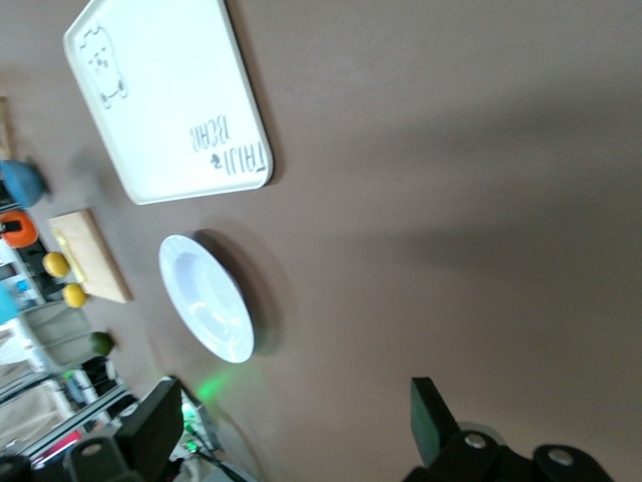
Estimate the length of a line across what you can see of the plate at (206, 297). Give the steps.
True span: about 21.4 cm
Edges: (166, 238), (247, 359)
Span in the image = sqrt((247 - 166)^2 + (359 - 238)^2) = 146 px
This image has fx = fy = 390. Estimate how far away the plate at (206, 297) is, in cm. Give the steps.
Distance = focal length * true span / span in the image = 390 * 21.4 / 146 = 57.2 cm
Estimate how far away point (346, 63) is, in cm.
30.8
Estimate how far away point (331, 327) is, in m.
0.465
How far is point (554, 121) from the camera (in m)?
0.233
